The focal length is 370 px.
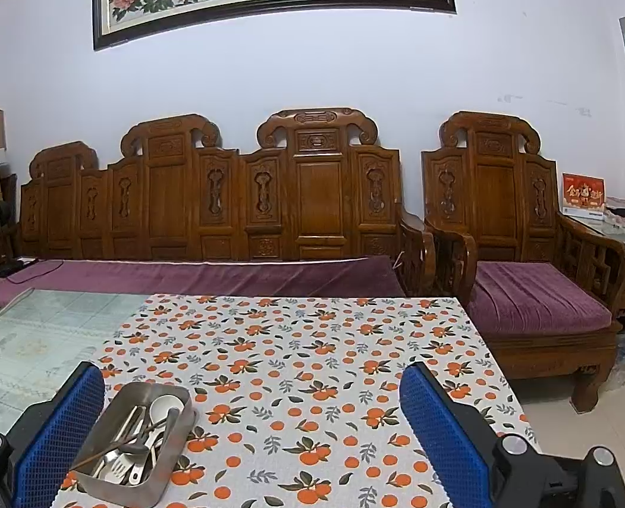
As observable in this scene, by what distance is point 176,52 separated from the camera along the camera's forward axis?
4.869 ft

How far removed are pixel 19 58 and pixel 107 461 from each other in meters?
2.405

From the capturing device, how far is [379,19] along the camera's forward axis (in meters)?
1.389

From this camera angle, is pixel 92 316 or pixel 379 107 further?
pixel 379 107

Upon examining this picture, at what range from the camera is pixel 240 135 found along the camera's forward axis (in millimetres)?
1586

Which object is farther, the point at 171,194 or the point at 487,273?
the point at 171,194

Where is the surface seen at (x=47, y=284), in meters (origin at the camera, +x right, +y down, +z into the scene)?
(-1.176, 0.133, 1.324)

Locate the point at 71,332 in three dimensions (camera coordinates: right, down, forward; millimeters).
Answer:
(-598, 198, 757)

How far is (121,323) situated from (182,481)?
53.5 cm

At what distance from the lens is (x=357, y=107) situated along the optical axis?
1516 millimetres

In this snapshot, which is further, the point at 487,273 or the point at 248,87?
the point at 248,87

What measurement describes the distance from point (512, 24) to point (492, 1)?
14.2 centimetres

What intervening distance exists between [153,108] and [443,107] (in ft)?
4.465

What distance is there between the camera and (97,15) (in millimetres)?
1401

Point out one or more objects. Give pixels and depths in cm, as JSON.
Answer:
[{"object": "tray", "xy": [135, 444], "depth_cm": 43.3}]

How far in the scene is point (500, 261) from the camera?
58.15 inches

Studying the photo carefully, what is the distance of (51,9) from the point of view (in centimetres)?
139.0

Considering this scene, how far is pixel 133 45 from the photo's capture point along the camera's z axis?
1.475 meters
